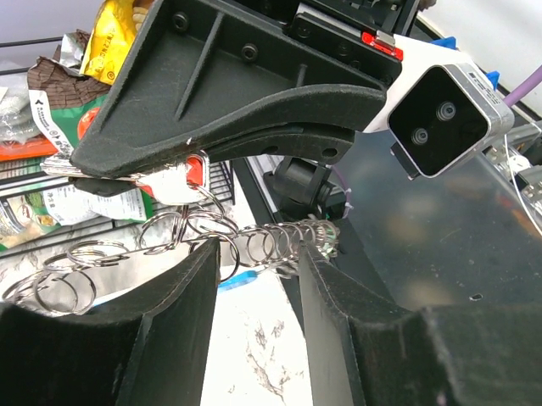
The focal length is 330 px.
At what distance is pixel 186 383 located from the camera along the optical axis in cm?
8.6

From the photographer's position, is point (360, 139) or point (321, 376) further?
point (360, 139)

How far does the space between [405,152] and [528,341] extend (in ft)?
0.512

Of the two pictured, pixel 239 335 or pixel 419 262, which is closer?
pixel 239 335

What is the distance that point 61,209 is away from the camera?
0.493m

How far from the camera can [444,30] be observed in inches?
94.49

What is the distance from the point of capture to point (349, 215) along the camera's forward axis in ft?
2.045

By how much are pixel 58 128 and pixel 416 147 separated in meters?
0.398

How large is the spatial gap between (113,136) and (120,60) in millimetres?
325

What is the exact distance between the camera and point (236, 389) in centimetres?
45.1

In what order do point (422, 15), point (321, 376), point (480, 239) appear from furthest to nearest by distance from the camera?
point (422, 15)
point (480, 239)
point (321, 376)

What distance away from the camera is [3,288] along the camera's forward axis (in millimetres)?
507

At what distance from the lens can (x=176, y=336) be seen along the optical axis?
78 mm

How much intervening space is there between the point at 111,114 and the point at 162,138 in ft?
0.061

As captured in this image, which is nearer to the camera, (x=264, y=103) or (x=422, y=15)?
(x=264, y=103)

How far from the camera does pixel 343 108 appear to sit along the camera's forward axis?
0.139m

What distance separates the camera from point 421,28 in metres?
2.486

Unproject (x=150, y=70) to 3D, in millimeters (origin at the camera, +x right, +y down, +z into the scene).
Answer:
(-45, -50, 125)

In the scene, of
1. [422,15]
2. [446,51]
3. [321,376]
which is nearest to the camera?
[321,376]

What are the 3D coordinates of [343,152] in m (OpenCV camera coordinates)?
(0.037, -0.025, 0.166)

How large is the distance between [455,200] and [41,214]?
735 mm

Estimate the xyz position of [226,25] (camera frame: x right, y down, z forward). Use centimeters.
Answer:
(-1.8, -7.0, 13.0)
